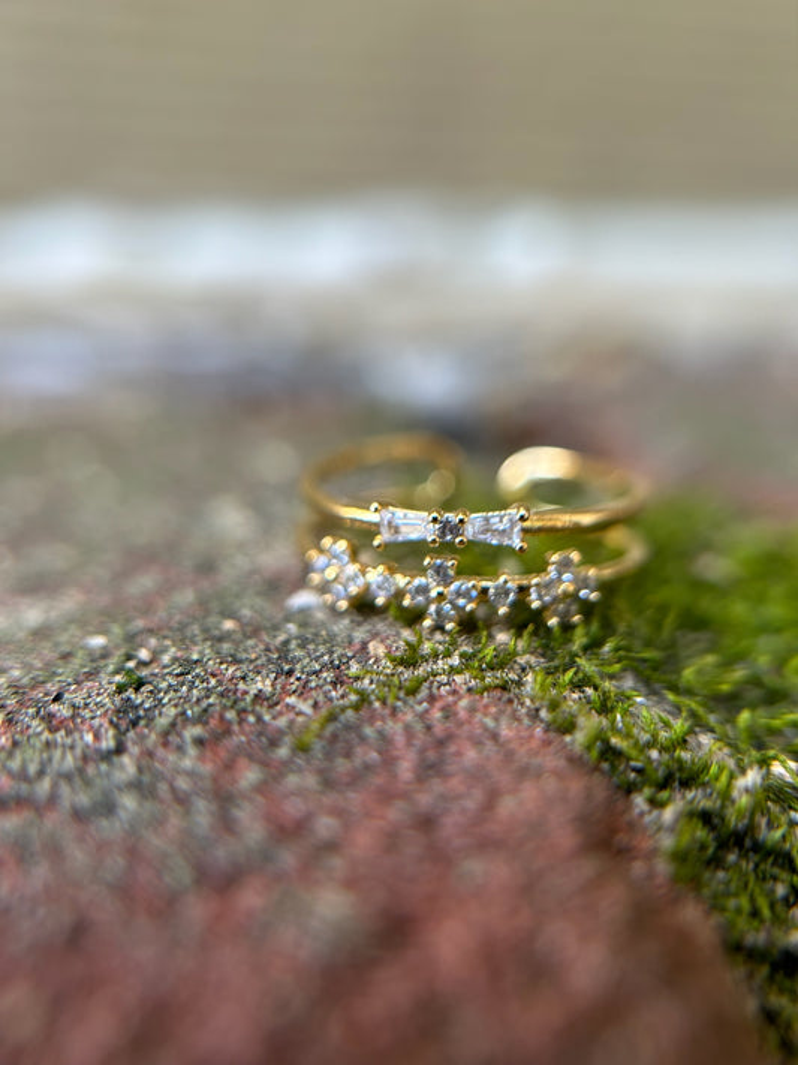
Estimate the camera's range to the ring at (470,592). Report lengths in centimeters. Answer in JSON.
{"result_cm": 7.1}

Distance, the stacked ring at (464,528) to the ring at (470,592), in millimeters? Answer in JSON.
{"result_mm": 5}

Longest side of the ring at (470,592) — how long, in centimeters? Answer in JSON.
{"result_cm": 1.7}

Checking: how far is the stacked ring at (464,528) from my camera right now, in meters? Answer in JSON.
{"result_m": 0.076}

